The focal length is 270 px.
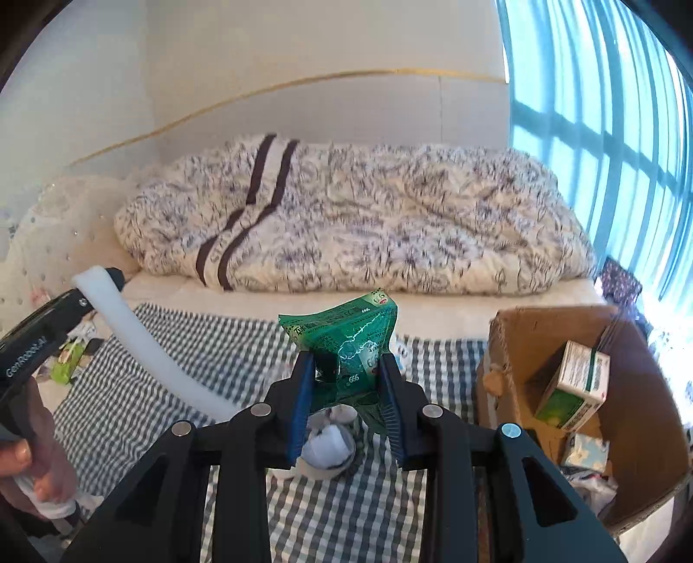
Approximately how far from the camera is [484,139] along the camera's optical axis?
0.96m

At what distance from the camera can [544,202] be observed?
1.756 ft

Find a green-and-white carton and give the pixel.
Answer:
[572,386]

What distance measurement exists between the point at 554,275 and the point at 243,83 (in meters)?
1.54

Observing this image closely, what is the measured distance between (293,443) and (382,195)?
0.78 m

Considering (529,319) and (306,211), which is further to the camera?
(306,211)

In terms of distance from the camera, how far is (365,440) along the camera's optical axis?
31.1 centimetres

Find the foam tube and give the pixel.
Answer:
(143, 347)

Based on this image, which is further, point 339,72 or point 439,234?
point 339,72

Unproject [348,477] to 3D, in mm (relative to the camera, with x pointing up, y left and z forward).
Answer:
(-228, -3, 270)

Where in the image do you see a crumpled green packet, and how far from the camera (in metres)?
[347,347], 0.119 metres

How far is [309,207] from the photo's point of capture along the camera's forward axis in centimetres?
82.4

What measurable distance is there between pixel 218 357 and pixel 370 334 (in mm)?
428

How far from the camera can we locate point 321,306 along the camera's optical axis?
0.56m

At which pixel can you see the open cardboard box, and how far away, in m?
(516,347), 0.287 m

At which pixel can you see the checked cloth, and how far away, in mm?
[182, 360], 455 mm

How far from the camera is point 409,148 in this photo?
2.573ft

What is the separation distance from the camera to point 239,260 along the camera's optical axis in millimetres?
639

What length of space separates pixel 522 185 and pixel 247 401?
2.677ft

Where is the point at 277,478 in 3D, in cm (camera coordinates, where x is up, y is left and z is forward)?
(-23.8, 8.7, 27.2)

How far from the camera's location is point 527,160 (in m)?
0.62

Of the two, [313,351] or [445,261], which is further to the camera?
[445,261]

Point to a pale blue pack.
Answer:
(585, 451)
